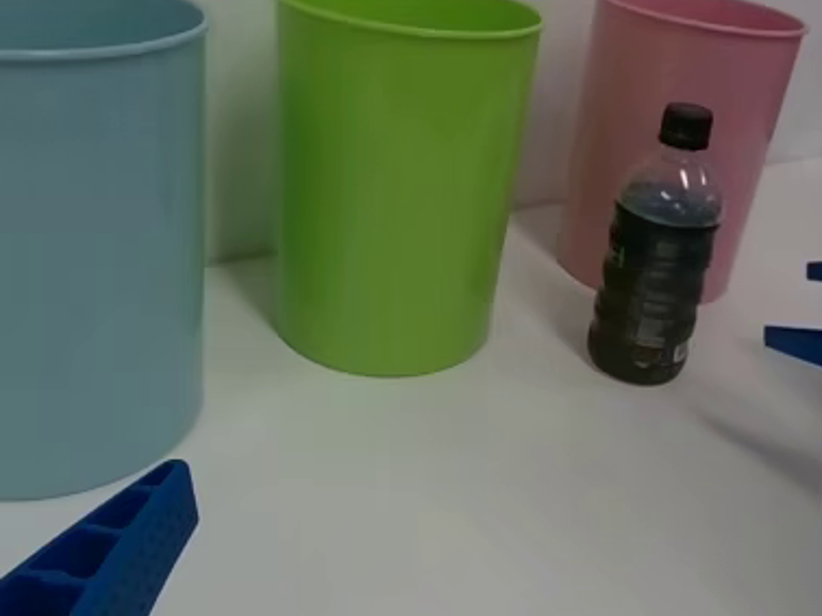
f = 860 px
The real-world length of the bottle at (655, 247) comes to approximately 17.7 centimetres.
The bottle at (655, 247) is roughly 6.1 centimetres across.
